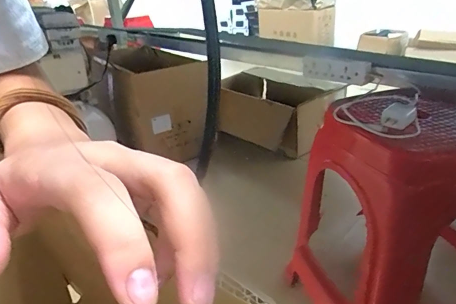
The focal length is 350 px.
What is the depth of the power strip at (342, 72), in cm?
81.8
